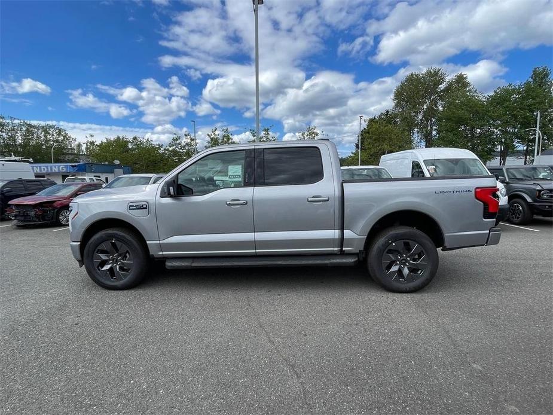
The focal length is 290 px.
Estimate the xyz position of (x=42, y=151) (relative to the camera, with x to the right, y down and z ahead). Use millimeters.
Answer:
(-43342, -10338, 54188)

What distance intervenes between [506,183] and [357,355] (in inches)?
381

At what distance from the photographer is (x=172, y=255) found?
12.8ft

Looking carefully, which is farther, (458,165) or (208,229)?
(458,165)

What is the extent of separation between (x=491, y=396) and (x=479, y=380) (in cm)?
17

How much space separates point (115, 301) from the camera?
12.3ft

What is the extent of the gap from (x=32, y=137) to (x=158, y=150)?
36287 millimetres

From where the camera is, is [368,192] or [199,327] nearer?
[199,327]

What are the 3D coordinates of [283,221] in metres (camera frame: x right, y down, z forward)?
(0.08, 0.18, 3.75)

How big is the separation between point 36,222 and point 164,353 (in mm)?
9793

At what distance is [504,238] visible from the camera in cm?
700

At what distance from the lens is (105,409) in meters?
2.04

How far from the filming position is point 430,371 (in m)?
2.36

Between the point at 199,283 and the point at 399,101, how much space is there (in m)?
46.9

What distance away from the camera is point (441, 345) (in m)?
2.69

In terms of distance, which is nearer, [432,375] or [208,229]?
[432,375]

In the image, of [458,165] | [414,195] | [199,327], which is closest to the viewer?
[199,327]

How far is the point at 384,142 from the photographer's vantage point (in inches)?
1315

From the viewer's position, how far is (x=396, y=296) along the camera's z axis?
3729mm

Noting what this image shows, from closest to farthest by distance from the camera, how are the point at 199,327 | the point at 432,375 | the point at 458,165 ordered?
the point at 432,375 → the point at 199,327 → the point at 458,165

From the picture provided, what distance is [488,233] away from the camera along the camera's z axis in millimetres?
3781

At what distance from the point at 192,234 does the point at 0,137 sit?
221 ft

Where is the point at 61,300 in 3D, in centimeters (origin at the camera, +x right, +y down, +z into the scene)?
(-280, 121, 382)
